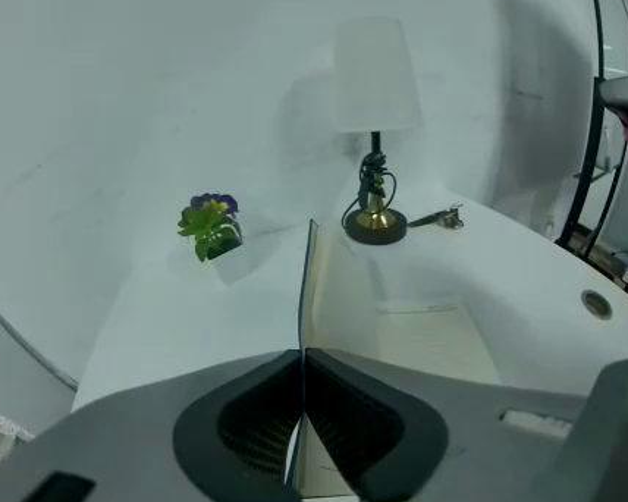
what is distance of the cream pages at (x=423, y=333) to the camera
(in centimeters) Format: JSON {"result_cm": 26.7}
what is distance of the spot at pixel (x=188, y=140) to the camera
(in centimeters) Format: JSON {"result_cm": 36.1}
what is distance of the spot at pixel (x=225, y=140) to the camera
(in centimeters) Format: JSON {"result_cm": 38.4}
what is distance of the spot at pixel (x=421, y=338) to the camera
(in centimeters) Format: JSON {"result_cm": 26.3}
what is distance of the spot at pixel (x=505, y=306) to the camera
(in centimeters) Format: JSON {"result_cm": 26.9}
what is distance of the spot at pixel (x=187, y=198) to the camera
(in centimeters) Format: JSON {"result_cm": 41.9}
